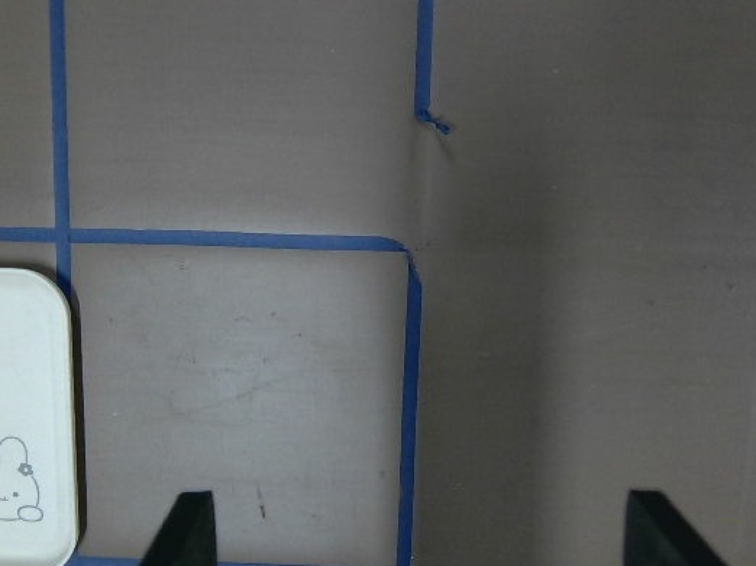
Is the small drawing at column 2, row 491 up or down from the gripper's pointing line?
down
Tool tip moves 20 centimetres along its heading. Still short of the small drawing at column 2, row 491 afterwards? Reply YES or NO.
YES
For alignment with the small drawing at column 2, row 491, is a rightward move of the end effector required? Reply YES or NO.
NO
